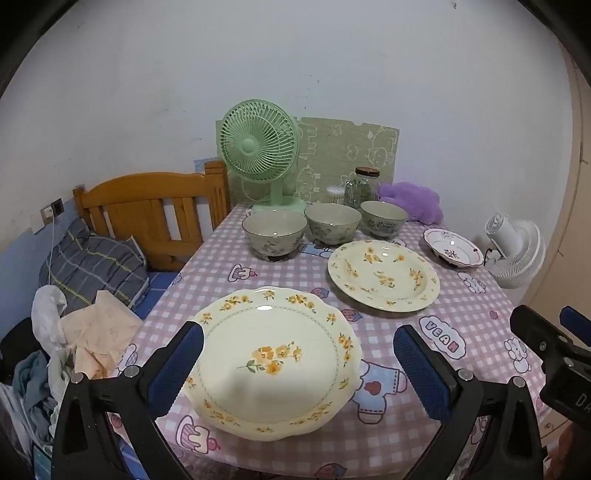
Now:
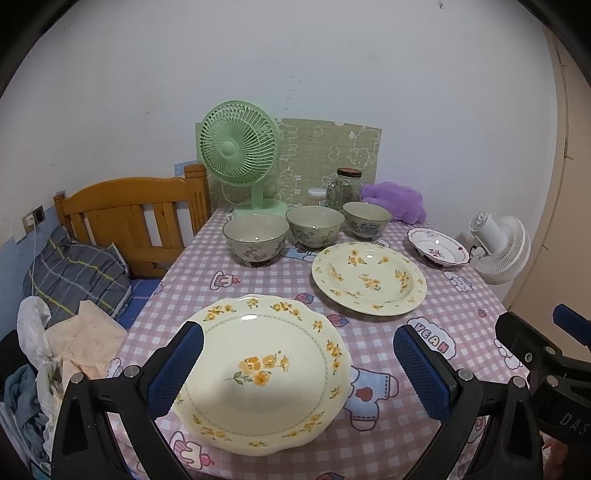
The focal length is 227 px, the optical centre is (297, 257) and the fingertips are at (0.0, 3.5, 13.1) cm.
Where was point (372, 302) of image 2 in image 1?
[386, 298]
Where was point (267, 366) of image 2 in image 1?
[280, 356]
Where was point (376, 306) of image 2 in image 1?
[390, 302]
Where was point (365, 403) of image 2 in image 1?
[373, 397]
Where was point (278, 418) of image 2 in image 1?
[287, 406]
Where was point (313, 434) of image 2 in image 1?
[320, 423]
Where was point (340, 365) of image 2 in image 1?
[351, 357]
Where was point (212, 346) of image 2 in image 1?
[227, 335]
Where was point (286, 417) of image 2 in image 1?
[294, 406]
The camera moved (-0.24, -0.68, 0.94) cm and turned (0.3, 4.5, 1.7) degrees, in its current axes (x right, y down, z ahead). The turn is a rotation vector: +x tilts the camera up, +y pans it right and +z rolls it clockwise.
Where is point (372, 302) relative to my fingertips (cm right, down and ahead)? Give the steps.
In image 1: (386, 298)
Lens distortion: small
Corrected for the turn = (386, 298) rotated by (-0.3, -4.5, -1.7) degrees = (367, 296)
Parallax in y = 296 - 302 = -6 px, too small to triangulate
Estimated depth ≈ 31.1 cm
Right of the camera ≈ 10.8 cm
Down from the camera ≈ 6.4 cm
Offset = (right, down, depth) - fingertips = (10.8, 6.4, 31.1) - (0.0, 3.5, 13.1) = (10.8, 2.9, 18.0) cm
Would the fingertips close on that exact spot? no
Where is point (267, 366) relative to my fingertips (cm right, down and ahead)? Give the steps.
In image 1: (280, 356)
Lens distortion: small
Corrected for the turn = (280, 356) rotated by (-0.3, -4.5, -1.7) degrees = (265, 359)
Parallax in y = 359 - 366 = -7 px, too small to triangulate
Estimated depth ≈ 24.8 cm
Right of the camera ≈ -3.6 cm
Down from the camera ≈ 13.0 cm
Offset = (right, down, depth) - fingertips = (-3.6, 13.0, 24.8) - (0.0, 3.5, 13.1) = (-3.6, 9.5, 11.7) cm
Would the fingertips close on that exact spot? no
